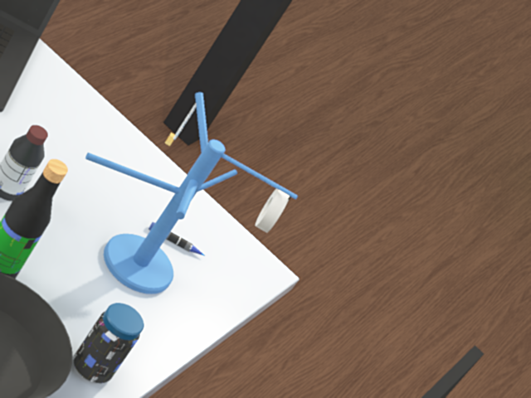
the surface at 65,56 depth ... 431 centimeters
the marker at 181,242 depth from viewpoint ... 272 centimeters
deeper of the bottle at 21,162 and the surface at 59,45 ... The surface at 59,45
viewer distance to the surface at 160,286 ... 262 centimeters
